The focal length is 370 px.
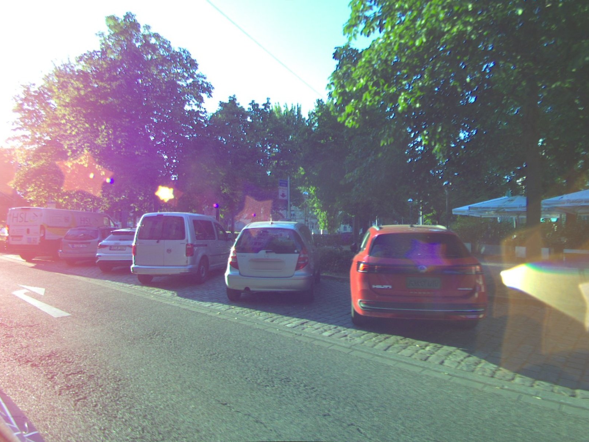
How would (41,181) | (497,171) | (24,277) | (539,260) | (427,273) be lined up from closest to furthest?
(427,273) → (539,260) → (497,171) → (24,277) → (41,181)

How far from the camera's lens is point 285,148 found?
29979 mm

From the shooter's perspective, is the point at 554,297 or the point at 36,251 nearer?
the point at 554,297

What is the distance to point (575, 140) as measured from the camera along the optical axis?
876 centimetres

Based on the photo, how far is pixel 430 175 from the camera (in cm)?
960

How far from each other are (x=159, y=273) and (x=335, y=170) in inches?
399

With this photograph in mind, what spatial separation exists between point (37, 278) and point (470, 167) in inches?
513

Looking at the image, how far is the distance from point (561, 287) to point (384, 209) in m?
9.88

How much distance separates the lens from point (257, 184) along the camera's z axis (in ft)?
74.5

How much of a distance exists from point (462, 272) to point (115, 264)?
10.3 m

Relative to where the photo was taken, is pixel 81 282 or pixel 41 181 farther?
pixel 41 181

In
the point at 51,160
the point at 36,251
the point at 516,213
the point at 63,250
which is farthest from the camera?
the point at 51,160

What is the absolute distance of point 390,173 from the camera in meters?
8.67

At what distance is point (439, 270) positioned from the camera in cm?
447

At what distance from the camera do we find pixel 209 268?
9.96 m

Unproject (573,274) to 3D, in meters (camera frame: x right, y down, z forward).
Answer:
(7.83, 1.47, 10.37)

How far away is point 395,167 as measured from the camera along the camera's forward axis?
9.85m

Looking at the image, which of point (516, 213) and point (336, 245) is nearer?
point (336, 245)

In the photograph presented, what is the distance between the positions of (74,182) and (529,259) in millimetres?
21499

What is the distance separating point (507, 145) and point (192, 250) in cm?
908

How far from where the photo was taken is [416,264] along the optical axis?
4.52 m

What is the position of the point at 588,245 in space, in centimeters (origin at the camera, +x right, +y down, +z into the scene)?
(1017, 81, 1275)

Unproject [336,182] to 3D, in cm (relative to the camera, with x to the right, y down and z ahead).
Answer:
(209, -186, 1843)
